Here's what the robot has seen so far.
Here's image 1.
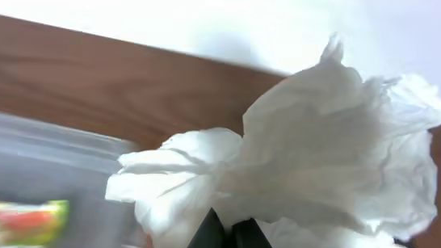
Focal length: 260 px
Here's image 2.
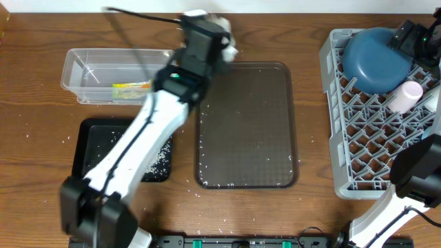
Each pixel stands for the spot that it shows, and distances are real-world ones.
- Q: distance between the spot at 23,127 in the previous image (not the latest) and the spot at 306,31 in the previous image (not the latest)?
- Close to 41.8 centimetres.
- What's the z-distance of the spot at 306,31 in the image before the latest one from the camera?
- It's about 38.2 centimetres away.
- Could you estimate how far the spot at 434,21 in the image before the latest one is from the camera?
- Depth: 33.7 centimetres.
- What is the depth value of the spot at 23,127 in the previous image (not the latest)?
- 35.6 centimetres.
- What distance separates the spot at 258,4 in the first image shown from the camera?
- That's 35.7 centimetres.
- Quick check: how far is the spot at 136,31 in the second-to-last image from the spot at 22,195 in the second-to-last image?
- Straight line: 28.4 centimetres.
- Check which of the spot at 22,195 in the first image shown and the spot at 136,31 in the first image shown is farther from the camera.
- It would be the spot at 136,31 in the first image shown.
